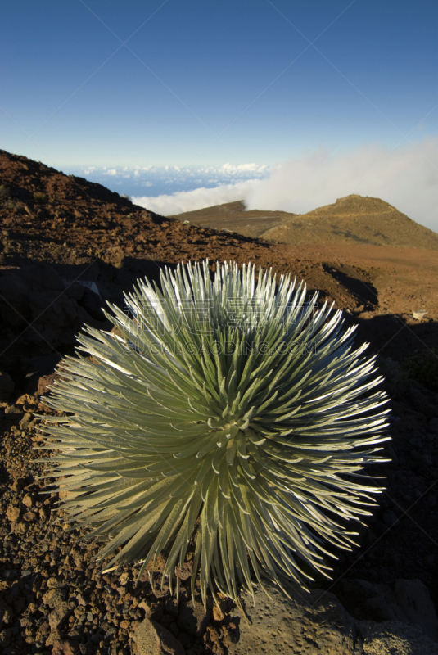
[request] Distance from camera: which is greater, the spot at pixel (56, 321) or the spot at pixel (35, 435)?
[reply] The spot at pixel (56, 321)
[request] distance from camera to the plant center rosette? Report lengths in inches.
[reply] About 26.0 inches
[request] So how far away from us is the spot at pixel (370, 543) in this picture? Report lengths in inches.
[reply] About 27.7 inches
[request] Let me know whether the spot at pixel (251, 502) is farther from the camera than 60 inches. Reply YES or NO.
[reply] NO
[request] Could you tell me how far apart the plant center rosette at (219, 430) and the spot at pixel (56, 321) really are? Report lengths in inches.
[reply] About 16.6 inches
[request] How far apart, point to point, are the spot at pixel (251, 502) and the spot at pixel (370, 543)? Report lengths in inches.
[reply] About 8.8 inches
